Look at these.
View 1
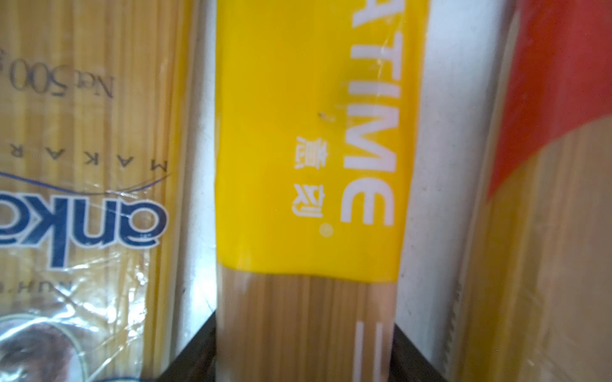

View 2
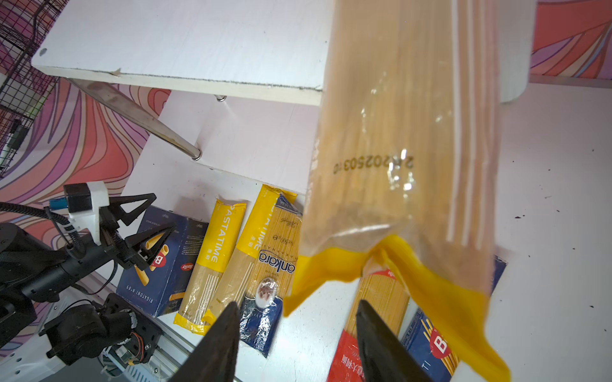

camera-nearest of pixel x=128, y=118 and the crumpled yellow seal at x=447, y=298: the crumpled yellow seal at x=447, y=298
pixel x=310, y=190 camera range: 8.7 cm
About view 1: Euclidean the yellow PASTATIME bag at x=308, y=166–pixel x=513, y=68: 8.9 cm
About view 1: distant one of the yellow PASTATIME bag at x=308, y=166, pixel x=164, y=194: pixel x=164, y=194
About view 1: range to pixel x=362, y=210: 6.0 cm
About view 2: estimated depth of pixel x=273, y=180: 44.9 cm
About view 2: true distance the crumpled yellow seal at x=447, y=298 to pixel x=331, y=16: 16.6 cm
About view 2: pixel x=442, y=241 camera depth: 6.1 cm
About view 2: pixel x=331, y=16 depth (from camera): 14.7 cm
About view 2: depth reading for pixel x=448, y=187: 6.4 cm
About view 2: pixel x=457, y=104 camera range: 7.1 cm
